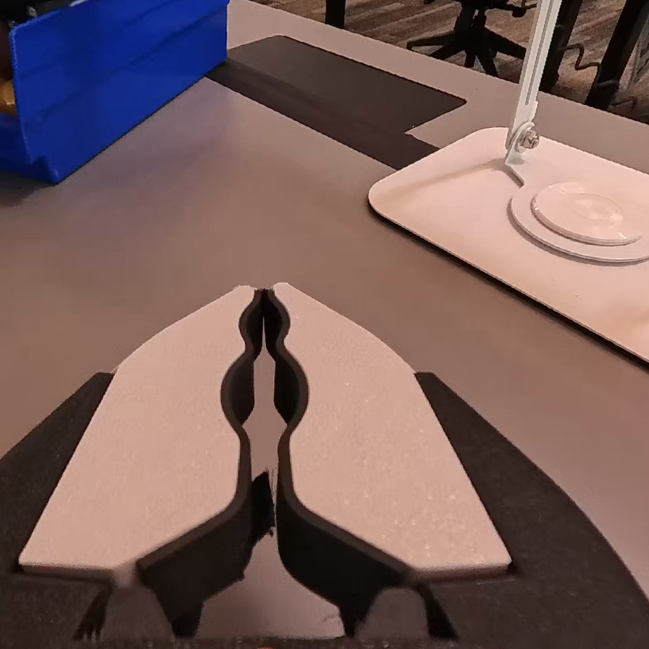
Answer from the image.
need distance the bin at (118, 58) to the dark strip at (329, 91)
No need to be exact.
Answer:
19 cm
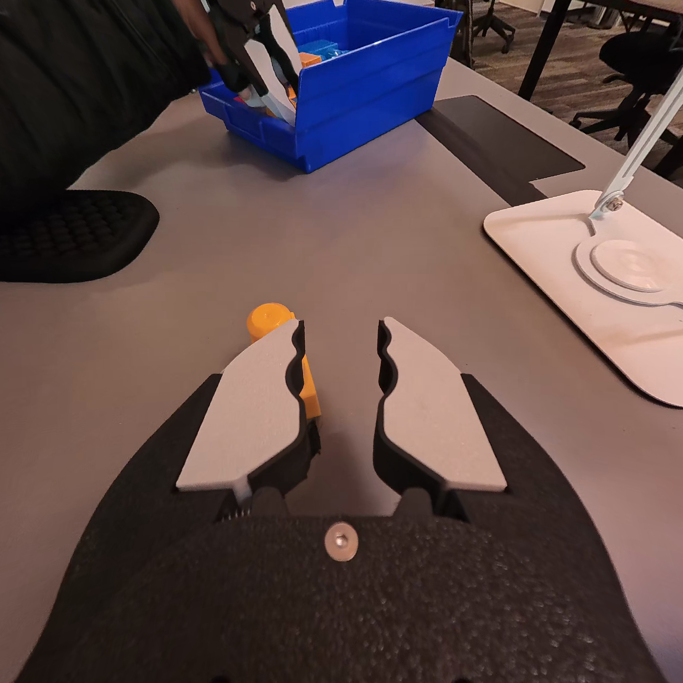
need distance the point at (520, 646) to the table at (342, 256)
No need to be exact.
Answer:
27 cm
